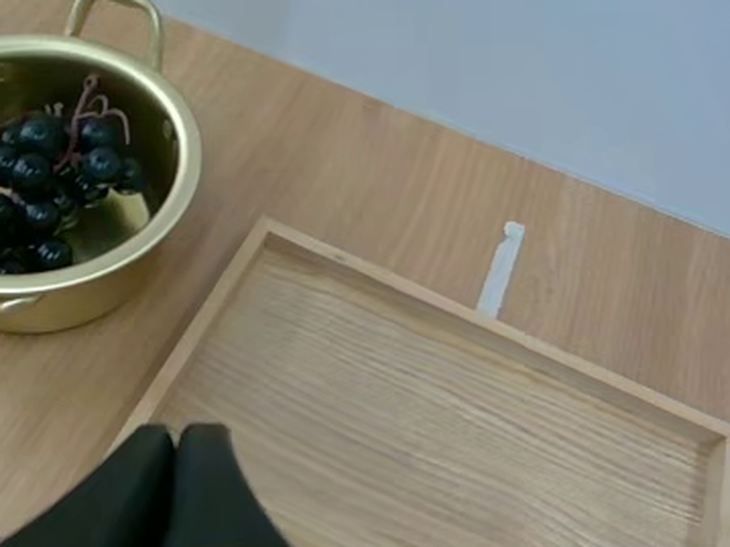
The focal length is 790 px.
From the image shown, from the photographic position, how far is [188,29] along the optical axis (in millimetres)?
526

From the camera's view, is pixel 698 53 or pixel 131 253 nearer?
pixel 131 253

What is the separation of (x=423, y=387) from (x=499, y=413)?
3.8 centimetres

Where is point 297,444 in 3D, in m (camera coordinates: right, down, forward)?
(-0.032, 0.078, 0.364)

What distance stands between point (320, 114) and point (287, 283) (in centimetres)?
14.1

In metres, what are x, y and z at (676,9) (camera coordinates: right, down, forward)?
(0.156, -0.134, 0.413)

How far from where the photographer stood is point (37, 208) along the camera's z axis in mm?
353

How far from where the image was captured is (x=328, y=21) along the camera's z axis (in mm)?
489

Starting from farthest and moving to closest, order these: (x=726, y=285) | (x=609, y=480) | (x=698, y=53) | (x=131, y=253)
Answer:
(x=726, y=285) → (x=698, y=53) → (x=609, y=480) → (x=131, y=253)

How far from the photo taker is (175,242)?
1.391ft

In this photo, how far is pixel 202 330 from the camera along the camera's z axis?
1.212 feet

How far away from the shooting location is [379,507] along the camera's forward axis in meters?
0.356

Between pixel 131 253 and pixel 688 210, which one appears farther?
pixel 688 210

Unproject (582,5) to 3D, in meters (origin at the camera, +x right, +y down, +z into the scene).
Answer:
(0.114, -0.142, 0.427)

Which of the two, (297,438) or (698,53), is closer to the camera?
(297,438)

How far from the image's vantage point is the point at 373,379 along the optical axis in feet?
1.285

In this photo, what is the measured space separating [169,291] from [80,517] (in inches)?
13.14

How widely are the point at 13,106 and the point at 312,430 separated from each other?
0.235 meters

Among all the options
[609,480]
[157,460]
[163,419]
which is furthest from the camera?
[609,480]

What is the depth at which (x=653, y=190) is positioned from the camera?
50.3cm

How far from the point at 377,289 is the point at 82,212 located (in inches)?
6.14

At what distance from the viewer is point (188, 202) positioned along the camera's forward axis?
35.1cm

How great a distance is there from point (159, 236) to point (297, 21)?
0.725 feet
